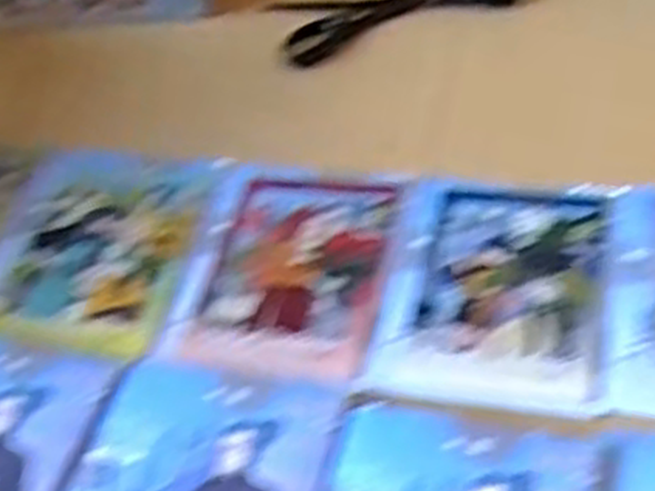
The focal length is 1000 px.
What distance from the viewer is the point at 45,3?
2.258ft

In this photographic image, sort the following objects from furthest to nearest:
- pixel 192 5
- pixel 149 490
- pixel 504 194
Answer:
pixel 192 5, pixel 504 194, pixel 149 490

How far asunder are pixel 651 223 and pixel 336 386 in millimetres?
180

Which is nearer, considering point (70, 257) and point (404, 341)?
point (404, 341)

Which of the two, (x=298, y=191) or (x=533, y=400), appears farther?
(x=298, y=191)

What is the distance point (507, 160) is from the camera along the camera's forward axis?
0.55m

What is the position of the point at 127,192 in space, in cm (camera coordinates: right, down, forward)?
(-11.1, -2.9, 57.6)

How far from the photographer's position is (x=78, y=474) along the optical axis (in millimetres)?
444

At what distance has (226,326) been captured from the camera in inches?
19.54

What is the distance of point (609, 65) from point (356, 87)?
152mm

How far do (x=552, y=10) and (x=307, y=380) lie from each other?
1.005 ft

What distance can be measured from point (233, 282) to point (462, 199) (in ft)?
0.42

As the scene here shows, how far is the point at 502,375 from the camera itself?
44.9cm

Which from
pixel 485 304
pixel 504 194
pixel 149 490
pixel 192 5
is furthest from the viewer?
pixel 192 5

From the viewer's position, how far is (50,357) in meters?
0.49

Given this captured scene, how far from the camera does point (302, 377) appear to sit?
1.513 feet

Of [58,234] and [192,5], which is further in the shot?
[192,5]

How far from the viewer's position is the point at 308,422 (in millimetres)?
440

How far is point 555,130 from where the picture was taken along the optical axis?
56.1 cm

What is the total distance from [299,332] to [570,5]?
292 millimetres

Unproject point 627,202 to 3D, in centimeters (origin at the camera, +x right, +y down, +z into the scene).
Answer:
(15.6, -2.3, 50.9)

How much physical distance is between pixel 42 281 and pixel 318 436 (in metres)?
0.18

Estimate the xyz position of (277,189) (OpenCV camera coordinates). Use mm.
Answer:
(-27, -31, 559)
